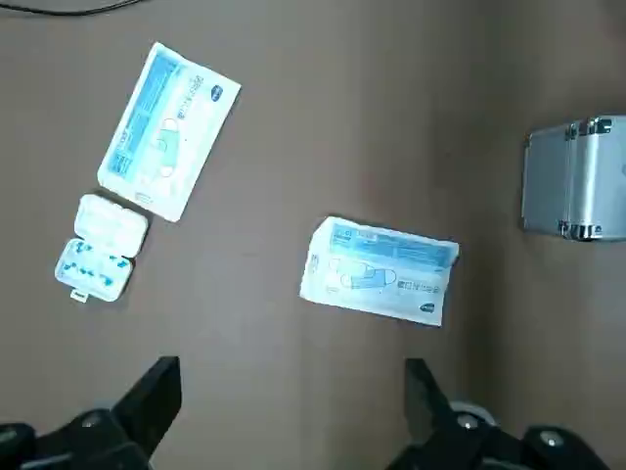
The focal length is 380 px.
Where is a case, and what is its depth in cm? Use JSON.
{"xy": [94, 264], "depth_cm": 62.5}
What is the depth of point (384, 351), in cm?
65.6
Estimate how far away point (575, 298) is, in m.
0.648
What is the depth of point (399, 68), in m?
0.598
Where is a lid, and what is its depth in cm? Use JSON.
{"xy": [111, 227], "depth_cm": 61.5}
